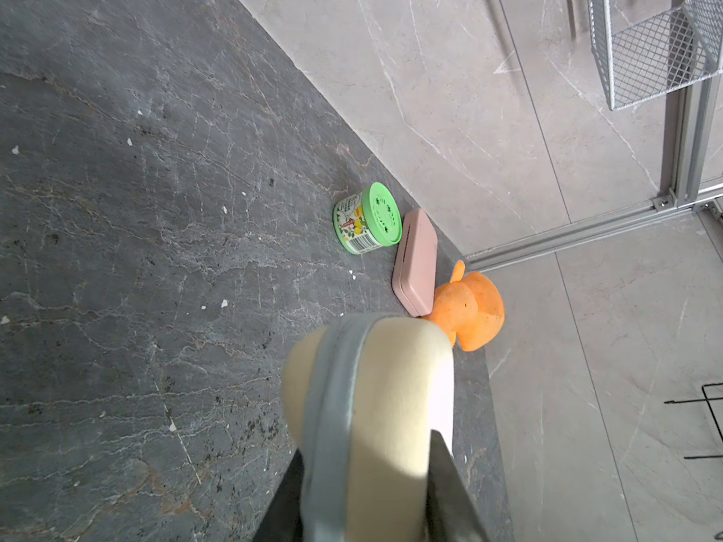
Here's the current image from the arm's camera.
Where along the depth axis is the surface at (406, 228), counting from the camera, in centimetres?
The surface at (406, 228) is at a depth of 53.5 centimetres.
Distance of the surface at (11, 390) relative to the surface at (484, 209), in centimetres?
The distance from the surface at (484, 209) to the surface at (11, 390) is 69.5 centimetres.
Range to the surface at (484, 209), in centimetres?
The surface at (484, 209) lies at roughly 70.5 centimetres from the camera.
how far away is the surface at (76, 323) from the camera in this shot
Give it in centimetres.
The distance between the camera and the surface at (76, 323) comes out to 18.4 centimetres.
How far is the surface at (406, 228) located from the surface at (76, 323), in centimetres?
Measured point to point, the surface at (406, 228) and the surface at (76, 323) are 41.9 centimetres apart.
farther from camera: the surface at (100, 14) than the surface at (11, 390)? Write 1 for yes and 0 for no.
1
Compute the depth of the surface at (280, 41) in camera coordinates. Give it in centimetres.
The surface at (280, 41) has a depth from the camera of 40.6 centimetres.
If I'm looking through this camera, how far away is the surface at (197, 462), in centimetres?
The surface at (197, 462) is at a depth of 21.7 centimetres.
